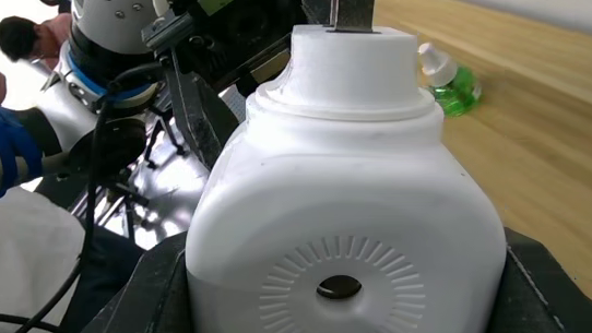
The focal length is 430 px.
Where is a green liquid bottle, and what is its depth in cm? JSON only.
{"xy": [456, 88], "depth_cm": 39.8}
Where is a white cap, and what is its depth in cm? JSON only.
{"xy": [439, 67], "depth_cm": 38.7}
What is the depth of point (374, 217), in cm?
7.0
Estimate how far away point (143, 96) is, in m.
0.305
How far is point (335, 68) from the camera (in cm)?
6.8
